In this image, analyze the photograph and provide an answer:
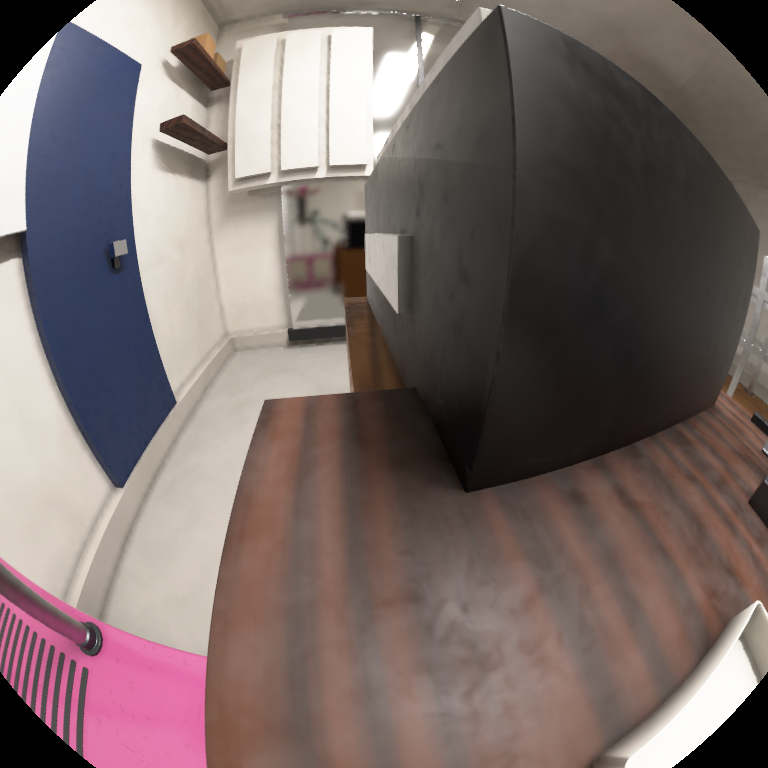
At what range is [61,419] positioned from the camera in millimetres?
586

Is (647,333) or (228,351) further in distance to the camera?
(228,351)

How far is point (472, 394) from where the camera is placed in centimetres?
20.4

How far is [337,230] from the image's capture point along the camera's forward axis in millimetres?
2005

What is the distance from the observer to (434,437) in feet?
0.95

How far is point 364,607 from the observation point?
5.69 inches

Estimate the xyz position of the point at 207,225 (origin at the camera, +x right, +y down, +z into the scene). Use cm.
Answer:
(-149.3, -134.1, 187.3)

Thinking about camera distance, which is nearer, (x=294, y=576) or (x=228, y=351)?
(x=294, y=576)

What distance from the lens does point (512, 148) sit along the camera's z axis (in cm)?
10.4

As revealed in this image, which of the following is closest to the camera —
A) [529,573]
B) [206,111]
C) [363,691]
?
[363,691]

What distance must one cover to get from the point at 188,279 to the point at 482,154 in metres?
2.22

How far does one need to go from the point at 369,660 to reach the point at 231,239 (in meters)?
2.67

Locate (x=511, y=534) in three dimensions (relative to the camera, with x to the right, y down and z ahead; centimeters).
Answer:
(9.8, 11.6, 18.7)

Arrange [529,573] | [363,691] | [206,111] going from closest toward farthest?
[363,691], [529,573], [206,111]

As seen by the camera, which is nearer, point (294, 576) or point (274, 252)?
point (294, 576)

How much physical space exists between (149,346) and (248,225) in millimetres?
1383

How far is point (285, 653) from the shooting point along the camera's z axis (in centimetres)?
11.2

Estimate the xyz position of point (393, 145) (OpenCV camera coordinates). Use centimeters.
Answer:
(1.5, -37.3, 34.5)

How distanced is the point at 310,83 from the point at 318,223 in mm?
1187

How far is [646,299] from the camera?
0.519ft

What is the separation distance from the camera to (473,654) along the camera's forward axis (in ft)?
0.37

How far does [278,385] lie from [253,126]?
1.96 metres

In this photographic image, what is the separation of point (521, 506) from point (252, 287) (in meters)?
2.58
